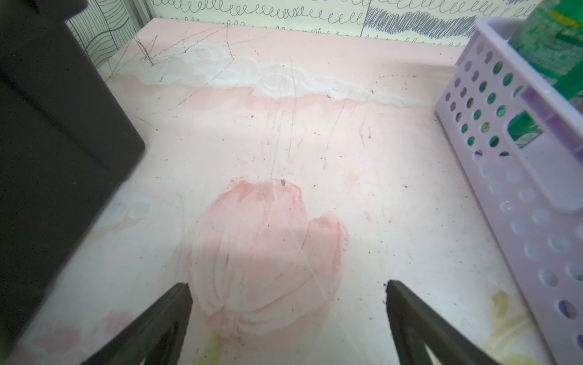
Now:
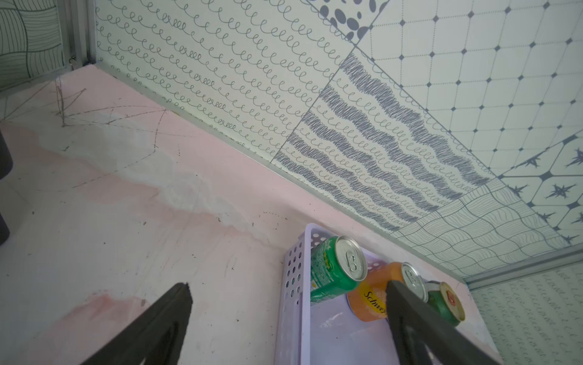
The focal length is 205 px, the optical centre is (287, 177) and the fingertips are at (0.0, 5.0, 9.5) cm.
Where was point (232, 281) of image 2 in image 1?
[376, 149]
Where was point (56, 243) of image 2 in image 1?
[183, 147]
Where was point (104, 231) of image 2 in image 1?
[218, 131]
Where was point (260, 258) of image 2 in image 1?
[401, 121]
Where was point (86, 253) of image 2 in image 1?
[210, 150]
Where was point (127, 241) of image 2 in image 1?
[242, 134]
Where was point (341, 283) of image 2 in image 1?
out of view
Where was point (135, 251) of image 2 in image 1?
[254, 141]
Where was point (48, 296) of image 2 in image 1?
[194, 188]
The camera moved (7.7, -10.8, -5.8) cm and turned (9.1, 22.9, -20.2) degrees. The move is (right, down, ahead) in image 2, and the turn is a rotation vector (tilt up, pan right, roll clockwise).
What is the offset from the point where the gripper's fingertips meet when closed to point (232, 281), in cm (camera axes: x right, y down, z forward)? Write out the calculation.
Same point in image 1: (376, 149)
Lens distortion: small, but non-square pixels can throw off triangulation
Depth ≈ 27.9 cm
Right of the camera ≈ -7.5 cm
Down from the camera ≈ 13.2 cm
Offset = (right, down, depth) − fingertips = (-7.5, 13.2, 27.9) − (0.0, 5.0, 9.5) = (-7.5, 8.2, 18.4) cm
Would closing now pinch that exact spot? no
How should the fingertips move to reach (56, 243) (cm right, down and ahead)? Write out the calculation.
Same point in image 1: (183, 147)
Lens distortion: small
Without the rotation = (183, 147) rotated by (-9.1, -22.9, 20.2) degrees = (72, 113)
Parallax in y = 113 − 243 = -130 px
Pixels from centre = 113 − 177 = -64 px
Depth = (focal length × move down − pixels from centre × move ahead) ÷ parallax = (205 × (-10.8) − (-64) × (-5.8)) ÷ (-130) = (-2214 − 371.2) ÷ (-130) = -2585.2 ÷ (-130) = 19.9 cm
Right of the camera ≈ -22.5 cm
Down from the camera ≈ 6.0 cm
Offset = (right, down, depth) − fingertips = (-22.5, 6.0, 19.9) − (0.0, 5.0, 9.5) = (-22.5, 1.0, 10.4) cm
Would closing now pinch that exact spot? no
